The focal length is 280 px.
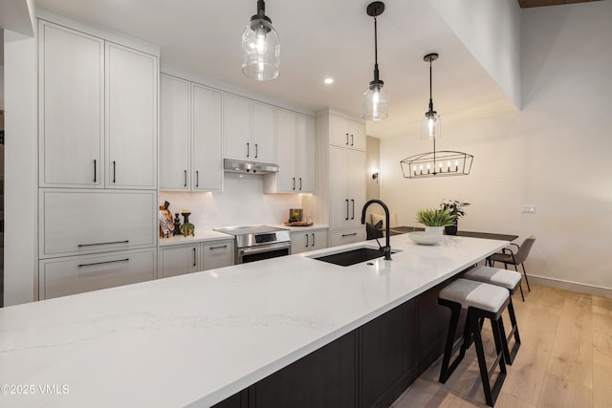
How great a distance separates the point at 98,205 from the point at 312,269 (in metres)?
1.79

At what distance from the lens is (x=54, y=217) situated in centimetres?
197

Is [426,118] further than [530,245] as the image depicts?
No

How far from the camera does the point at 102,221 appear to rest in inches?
85.1

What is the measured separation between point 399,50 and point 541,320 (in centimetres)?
307

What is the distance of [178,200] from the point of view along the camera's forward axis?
10.4 ft

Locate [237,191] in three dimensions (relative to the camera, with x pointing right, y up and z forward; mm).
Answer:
(-910, 165, 3662)

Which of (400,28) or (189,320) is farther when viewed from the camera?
(400,28)

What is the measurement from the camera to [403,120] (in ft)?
15.0

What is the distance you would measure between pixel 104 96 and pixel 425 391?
10.5ft

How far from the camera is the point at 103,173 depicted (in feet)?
7.16

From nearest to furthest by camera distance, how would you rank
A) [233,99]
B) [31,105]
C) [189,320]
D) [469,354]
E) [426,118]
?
[189,320]
[31,105]
[469,354]
[426,118]
[233,99]

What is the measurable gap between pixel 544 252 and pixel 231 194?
4.43 m

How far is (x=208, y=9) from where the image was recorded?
1944 mm

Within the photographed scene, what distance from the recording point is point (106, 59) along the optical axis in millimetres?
2189

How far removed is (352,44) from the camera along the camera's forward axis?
235cm

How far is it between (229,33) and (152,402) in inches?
97.2

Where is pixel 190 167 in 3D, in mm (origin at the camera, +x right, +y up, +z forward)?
(-1227, 387, 2932)

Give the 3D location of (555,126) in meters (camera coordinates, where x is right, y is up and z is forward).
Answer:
(3.40, 1.06, 3.75)

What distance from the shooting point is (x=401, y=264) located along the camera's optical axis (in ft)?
5.71

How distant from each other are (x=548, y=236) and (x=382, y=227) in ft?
7.58

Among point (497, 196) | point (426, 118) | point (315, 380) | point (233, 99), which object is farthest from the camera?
point (497, 196)
